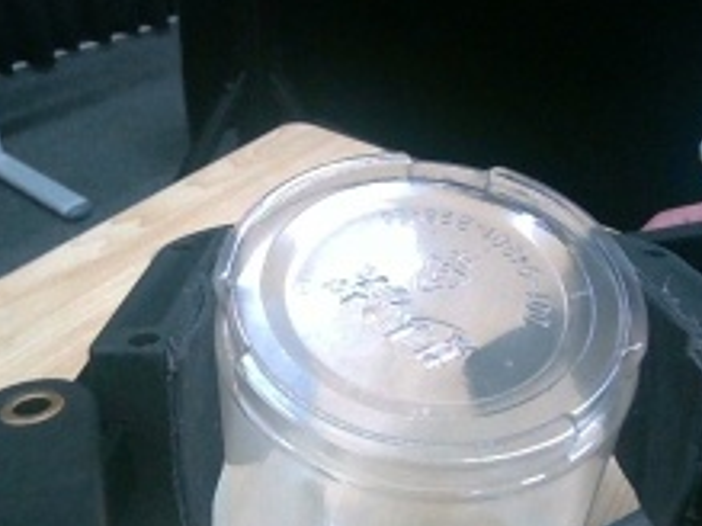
Judging by depth only, is pixel (620, 380) nearer to the viewer than pixel (421, 46)?
Answer: yes
the camera and pixel (476, 133) less than 300cm apart?
Answer: yes
Distance from camera to pixel (392, 36): does it exceed 84cm?
Answer: yes
Need to know the nearer one: pixel (642, 123) or pixel (145, 68).
Answer: pixel (642, 123)
